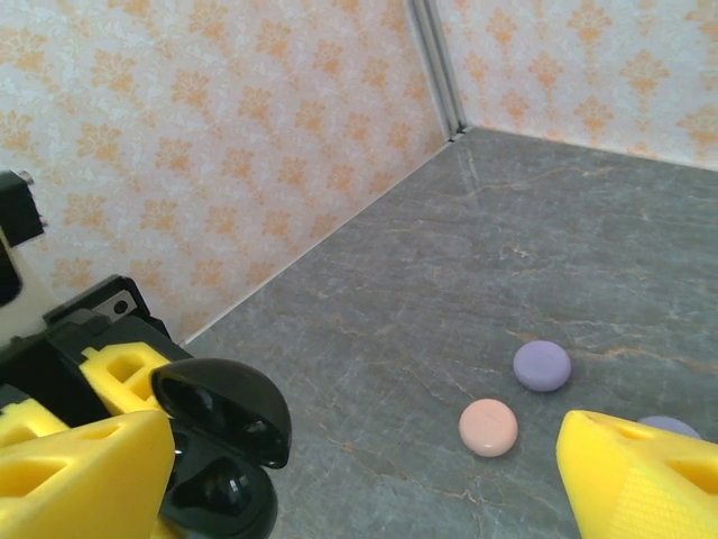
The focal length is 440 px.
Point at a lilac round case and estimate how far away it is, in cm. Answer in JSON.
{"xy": [542, 364], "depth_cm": 39.3}
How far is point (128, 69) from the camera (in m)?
0.569
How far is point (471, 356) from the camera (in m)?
0.451
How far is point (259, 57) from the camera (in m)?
0.650
